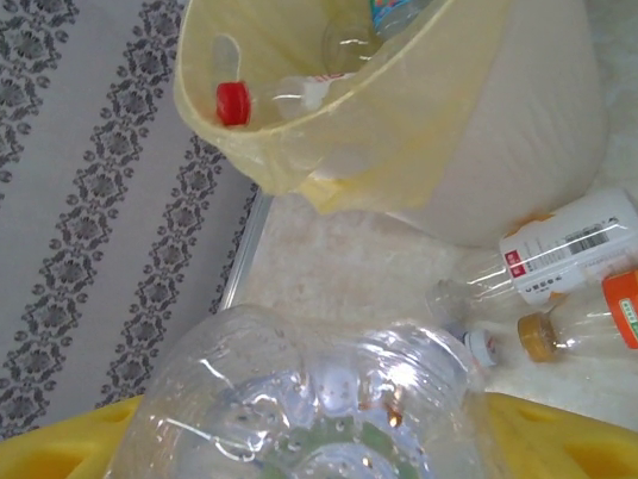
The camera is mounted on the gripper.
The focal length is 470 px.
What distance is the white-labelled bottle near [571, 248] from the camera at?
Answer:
~36.0 cm
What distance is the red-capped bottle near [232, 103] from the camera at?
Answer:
~31.6 cm
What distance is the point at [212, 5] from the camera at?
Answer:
~37.6 cm
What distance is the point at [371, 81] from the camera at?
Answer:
~21.6 cm
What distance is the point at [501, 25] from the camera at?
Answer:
~22.2 cm
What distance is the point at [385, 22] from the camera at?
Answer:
~36.7 cm
